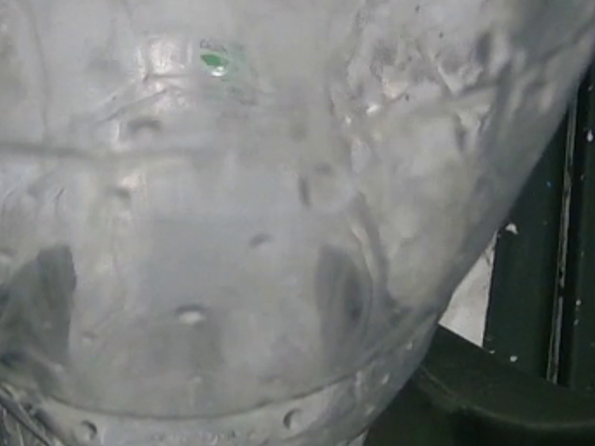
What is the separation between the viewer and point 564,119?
1.116 ft

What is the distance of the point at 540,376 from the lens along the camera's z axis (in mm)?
300

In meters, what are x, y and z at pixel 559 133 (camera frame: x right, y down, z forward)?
(0.126, -0.044, 0.339)

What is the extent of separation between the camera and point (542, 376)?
30.0 centimetres

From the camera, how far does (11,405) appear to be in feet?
0.33

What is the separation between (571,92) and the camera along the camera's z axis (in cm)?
33.9

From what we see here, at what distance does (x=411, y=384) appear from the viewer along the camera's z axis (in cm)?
8.2

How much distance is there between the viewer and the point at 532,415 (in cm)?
6.9

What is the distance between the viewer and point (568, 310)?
1.015 feet

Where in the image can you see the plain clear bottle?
(187,107)
